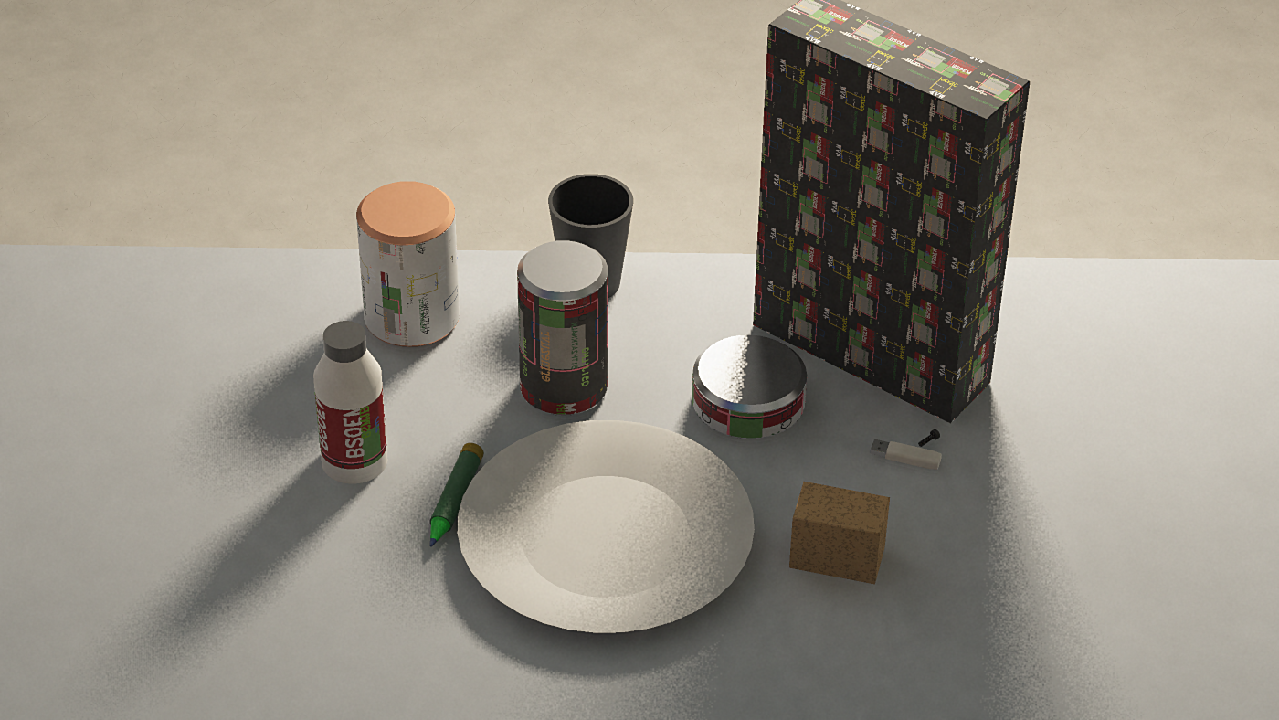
* **farther object (the plate at 606,526 | the spot at pixel 459,233):** the spot at pixel 459,233
* **depth reading for the can at 749,386:** 7 feet
* **the USB stick at 906,454 depth from viewpoint:** 7 feet
* **the spot at pixel 599,345 camera range:** 7 feet
* **camera proximity the spot at pixel 534,239 vs the box at 885,202:** the box at 885,202
* **camera-nearest of the spot at pixel 1119,33 and the spot at pixel 694,525:** the spot at pixel 694,525
